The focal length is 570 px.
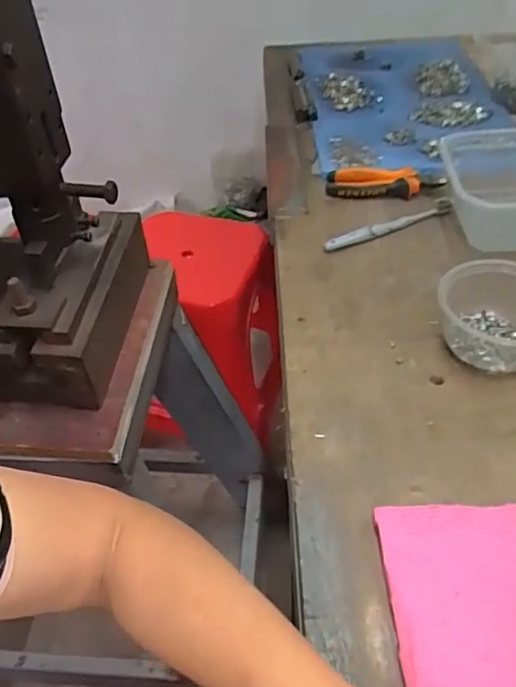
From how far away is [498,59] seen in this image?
2.968ft

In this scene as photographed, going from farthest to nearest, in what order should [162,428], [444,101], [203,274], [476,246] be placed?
[162,428] > [203,274] > [444,101] > [476,246]

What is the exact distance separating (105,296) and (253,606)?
34.5cm

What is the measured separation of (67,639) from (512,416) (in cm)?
91.9

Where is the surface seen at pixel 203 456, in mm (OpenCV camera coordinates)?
(-102, 214, 1067)

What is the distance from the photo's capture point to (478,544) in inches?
15.56

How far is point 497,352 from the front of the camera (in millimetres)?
518

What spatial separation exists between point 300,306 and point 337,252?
0.11 metres

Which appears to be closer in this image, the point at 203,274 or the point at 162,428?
the point at 203,274

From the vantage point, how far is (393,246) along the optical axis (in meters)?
0.66

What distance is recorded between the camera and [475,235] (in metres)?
0.64

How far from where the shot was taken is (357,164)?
2.514 feet

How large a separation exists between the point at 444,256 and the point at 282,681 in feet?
1.63

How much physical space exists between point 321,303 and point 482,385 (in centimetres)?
17.7

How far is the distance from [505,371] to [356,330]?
0.14 metres

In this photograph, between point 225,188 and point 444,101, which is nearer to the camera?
point 444,101

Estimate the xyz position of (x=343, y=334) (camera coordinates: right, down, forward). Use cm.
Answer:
(8.4, -0.8, 56.0)

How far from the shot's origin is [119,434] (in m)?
0.54

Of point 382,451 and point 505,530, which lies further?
point 382,451

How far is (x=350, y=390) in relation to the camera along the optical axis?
0.51 metres

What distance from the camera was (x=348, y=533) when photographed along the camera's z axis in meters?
0.41

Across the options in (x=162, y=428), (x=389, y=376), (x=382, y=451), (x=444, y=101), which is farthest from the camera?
(x=162, y=428)

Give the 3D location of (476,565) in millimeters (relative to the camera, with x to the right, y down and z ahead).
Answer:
(149, 152, 384)
